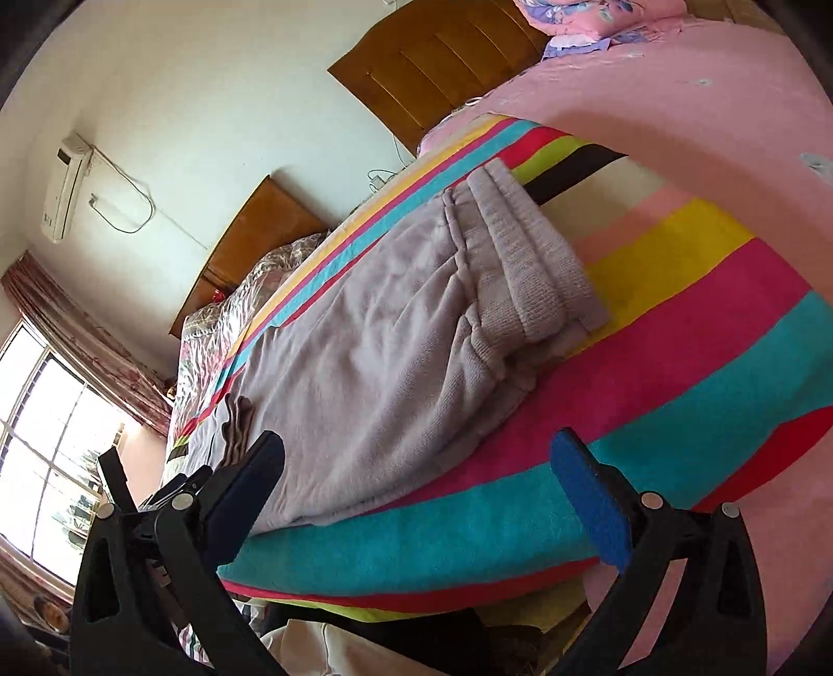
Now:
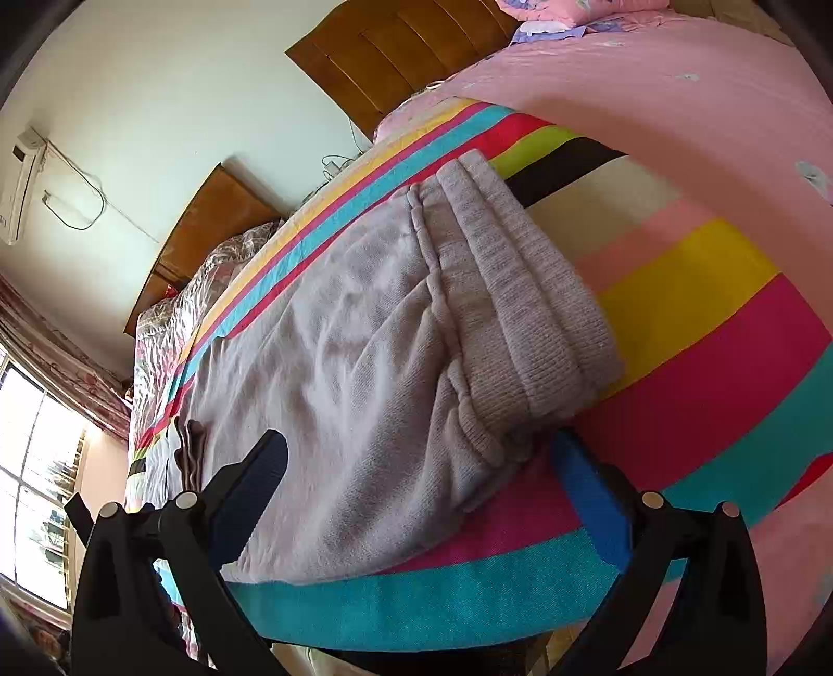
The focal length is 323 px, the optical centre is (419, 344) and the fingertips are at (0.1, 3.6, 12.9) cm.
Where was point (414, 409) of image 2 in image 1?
[440, 341]
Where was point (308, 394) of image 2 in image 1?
[354, 357]
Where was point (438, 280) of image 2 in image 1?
[463, 255]
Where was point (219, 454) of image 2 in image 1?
[267, 420]
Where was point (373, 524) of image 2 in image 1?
[400, 440]
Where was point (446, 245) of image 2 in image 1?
[471, 231]
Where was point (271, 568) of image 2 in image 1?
[306, 500]
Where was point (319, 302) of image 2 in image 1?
[369, 282]
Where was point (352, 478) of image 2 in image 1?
[388, 404]
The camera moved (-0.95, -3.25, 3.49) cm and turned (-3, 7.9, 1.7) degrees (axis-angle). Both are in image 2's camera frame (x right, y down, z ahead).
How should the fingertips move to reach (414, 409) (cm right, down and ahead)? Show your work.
Match in image 1: (440, 341)
Lens distortion: small
With the camera's turn undone = (440, 341) rotated by (3, -7.9, -1.7) degrees = (395, 324)
Parallax in y = 324 - 409 = -85 px
Pixels from centre = 324 - 344 = -20 px
Depth = (focal length * move down - pixels from centre * move ahead) / parallax = (323 * (-3.25) - (-20) * 3.49) / (-85) = (-1049.75 - (-69.8)) / (-85) = -979.95 / (-85) = 11.5 cm
Right of the camera = (x - centre x) * depth / focal length = (414 - 419) * 11.5 / 323 = -0.2 cm
Down from the camera = (y - centre y) * depth / focal length = (409 - 344) * 11.5 / 323 = 2.3 cm
From the fingertips = (right, down, depth) - fingertips = (-0.2, 2.3, 11.5) - (0.1, 3.6, 12.9) = (-0.3, -1.3, -1.4) cm
Is that point where the fingertips would close? maybe
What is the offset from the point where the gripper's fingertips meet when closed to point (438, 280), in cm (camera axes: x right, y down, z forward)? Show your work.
Match in image 1: (463, 255)
Lens distortion: too large to triangulate
Depth by eye ≈ 14.0 cm
Right of the camera = (x - centre x) * depth / focal length = (438 - 419) * 14.0 / 323 = 0.8 cm
Down from the camera = (y - centre y) * depth / focal length = (280 - 344) * 14.0 / 323 = -2.8 cm
From the fingertips = (right, down, depth) - fingertips = (0.8, -2.8, 14.0) - (0.1, 3.6, 12.9) = (0.7, -6.4, 1.1) cm
Is that point where the fingertips would close? no
